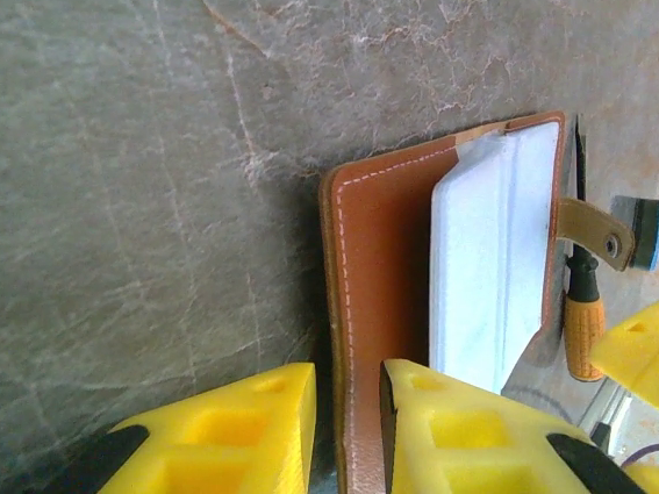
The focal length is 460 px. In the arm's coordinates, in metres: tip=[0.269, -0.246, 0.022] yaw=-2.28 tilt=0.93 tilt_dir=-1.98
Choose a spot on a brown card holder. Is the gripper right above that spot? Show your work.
Brown card holder: at (374, 200)
Where the gripper would land: (332, 380)
Gap right in the picture ≈ 0.015 m
Gap up in the picture ≈ 0.036 m
Picture right, in the arm's axes = (cos(yaw), sin(yaw)) = (cos(-2.28), sin(-2.28)) = (-0.651, -0.759)
Picture up, in the arm's axes = (-sin(yaw), cos(yaw)) = (0.759, -0.651)
Move = gap right × picture right + gap up × picture up = 0.015 × (-0.651, -0.759) + 0.036 × (0.759, -0.651) = (0.018, -0.035) m
New position = tip + move = (0.269, -0.246) + (0.018, -0.035) = (0.287, -0.281) m
Distance to move = √(0.018² + (-0.035)²) = 0.039 m
Lined up (within 0.02 m)? 0.039 ≥ 0.02, so no
